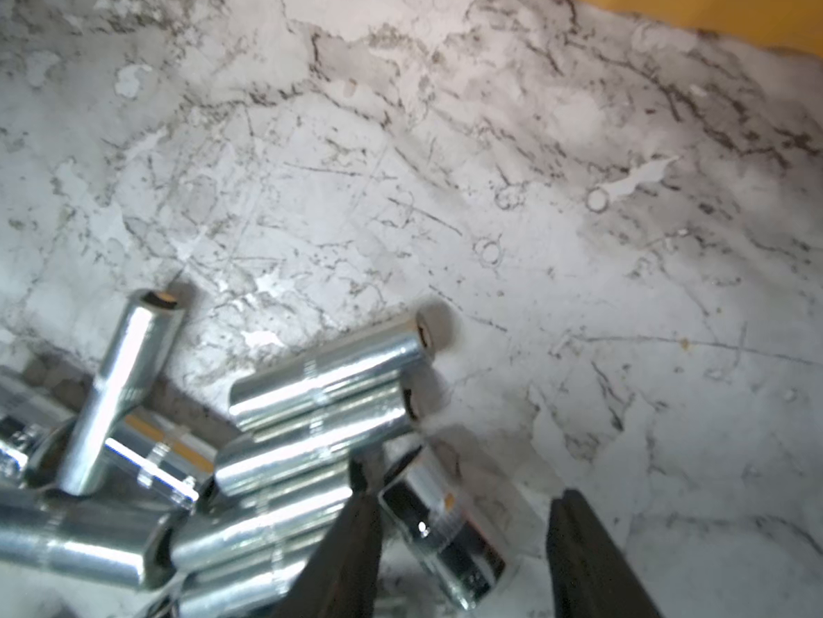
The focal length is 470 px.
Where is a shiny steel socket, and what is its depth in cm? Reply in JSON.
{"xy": [363, 359], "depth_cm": 10.4}
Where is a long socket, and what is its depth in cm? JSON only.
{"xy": [150, 320], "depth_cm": 10.9}
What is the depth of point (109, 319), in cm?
12.0
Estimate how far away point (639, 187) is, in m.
0.106
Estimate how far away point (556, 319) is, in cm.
10.9
